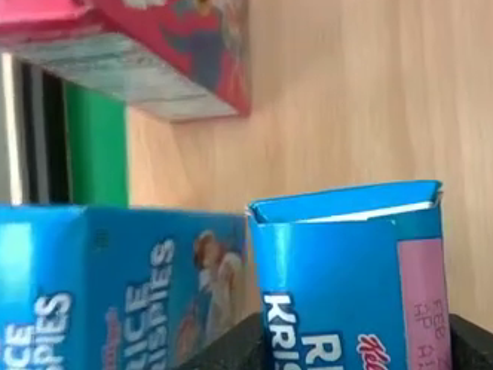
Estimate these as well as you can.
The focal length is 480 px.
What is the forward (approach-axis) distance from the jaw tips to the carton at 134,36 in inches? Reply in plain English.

1.8 in more.

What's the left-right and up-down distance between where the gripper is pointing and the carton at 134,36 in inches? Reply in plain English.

Just 2.3 in to the left and 2.6 in up.

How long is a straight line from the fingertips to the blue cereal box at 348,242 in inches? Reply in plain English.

Looks like 1.2 in.

